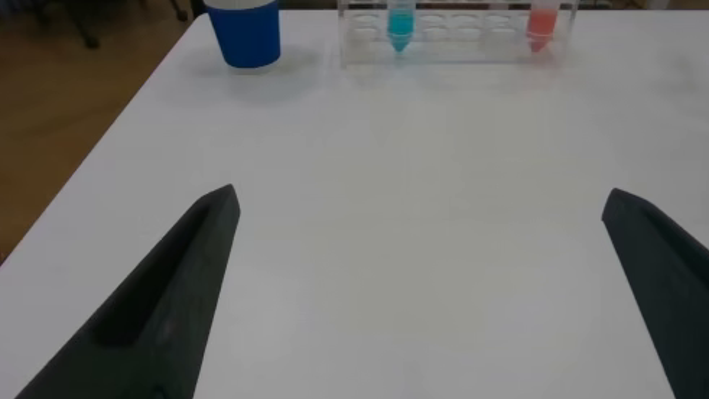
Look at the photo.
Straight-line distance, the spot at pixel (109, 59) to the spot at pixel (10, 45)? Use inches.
22 inches
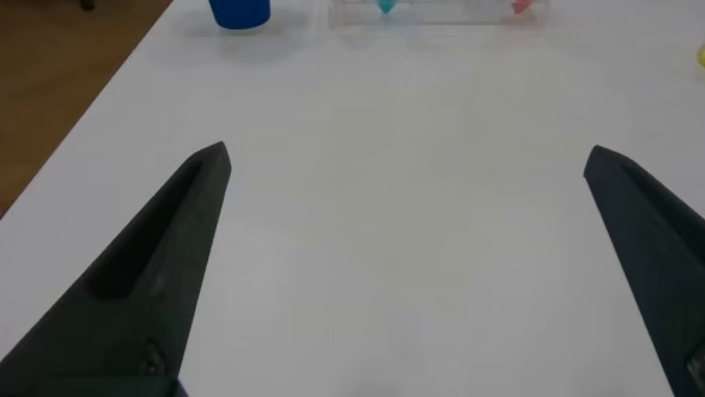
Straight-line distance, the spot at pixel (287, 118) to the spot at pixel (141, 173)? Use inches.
5 inches
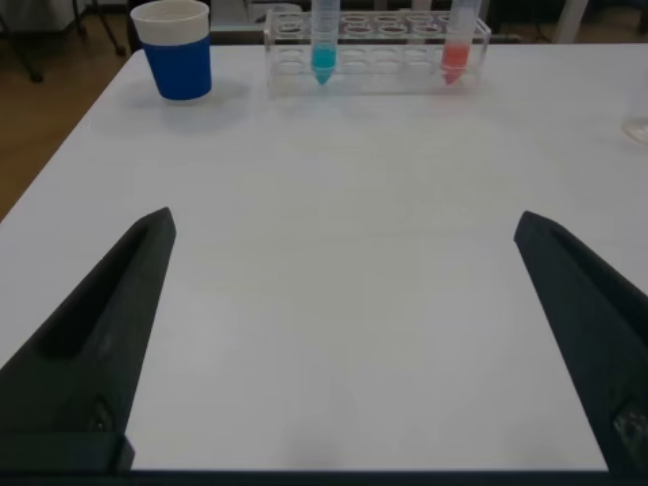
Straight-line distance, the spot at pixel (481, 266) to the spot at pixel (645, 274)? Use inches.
5 inches
